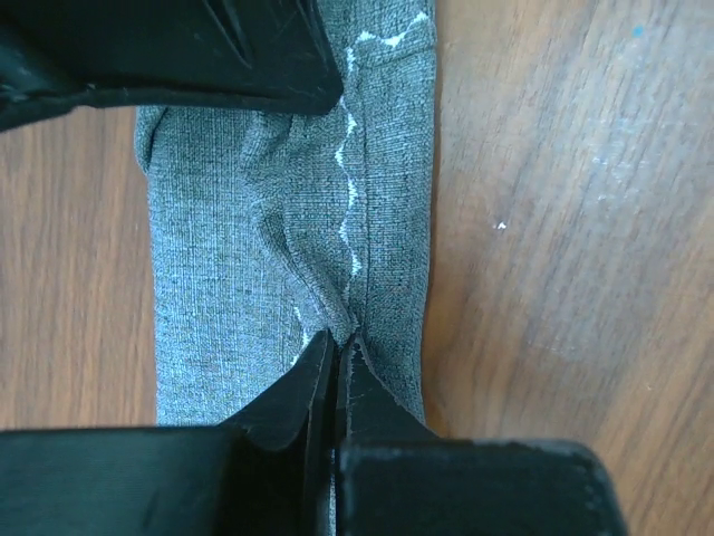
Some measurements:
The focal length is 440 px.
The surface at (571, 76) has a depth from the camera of 0.128 m.
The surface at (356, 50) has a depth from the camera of 0.132 m.
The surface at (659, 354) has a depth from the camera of 0.138 m.
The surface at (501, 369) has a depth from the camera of 0.152 m.
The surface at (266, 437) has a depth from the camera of 0.067 m.
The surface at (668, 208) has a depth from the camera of 0.129 m.
